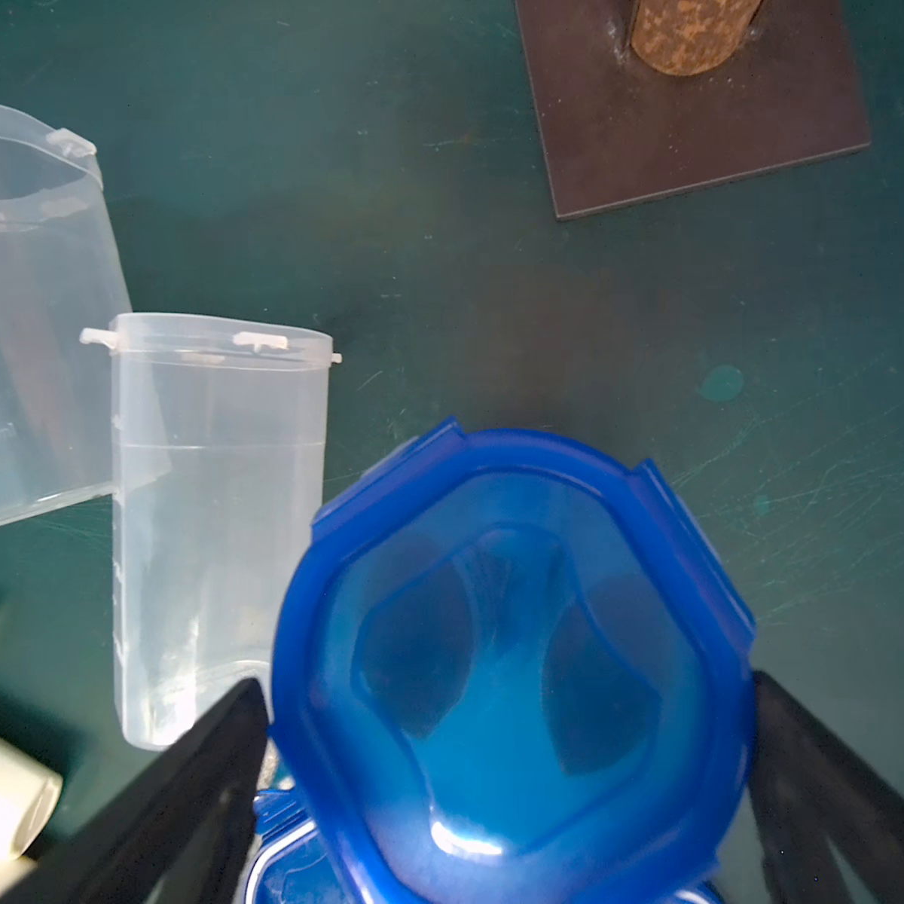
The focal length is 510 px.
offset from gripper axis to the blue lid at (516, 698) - 4 mm right, 1 mm up
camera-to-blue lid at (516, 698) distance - 97 mm
